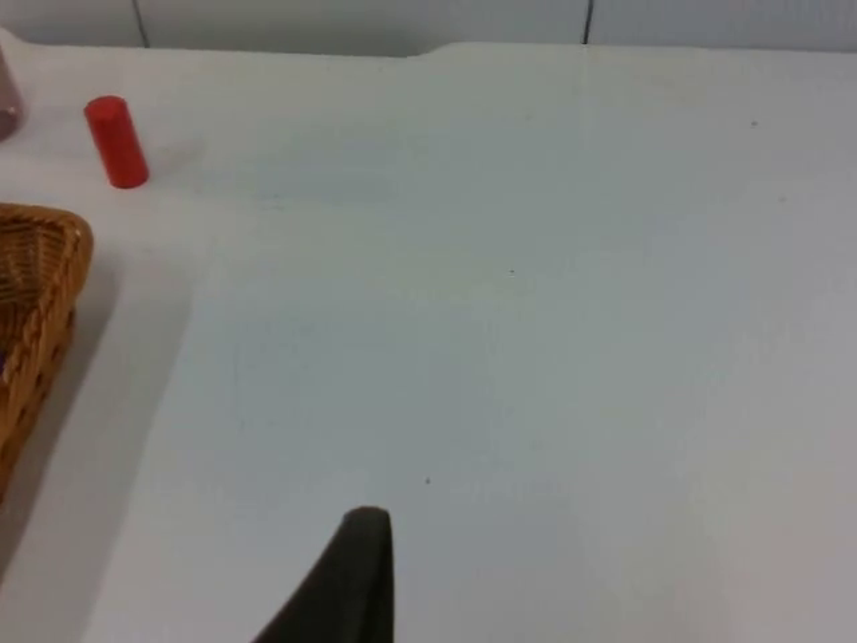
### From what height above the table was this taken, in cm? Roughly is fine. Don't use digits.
thirty-eight centimetres

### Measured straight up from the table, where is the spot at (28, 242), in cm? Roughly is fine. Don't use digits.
five centimetres

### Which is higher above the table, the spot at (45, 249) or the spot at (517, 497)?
the spot at (45, 249)

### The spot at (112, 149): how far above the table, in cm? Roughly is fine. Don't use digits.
three centimetres

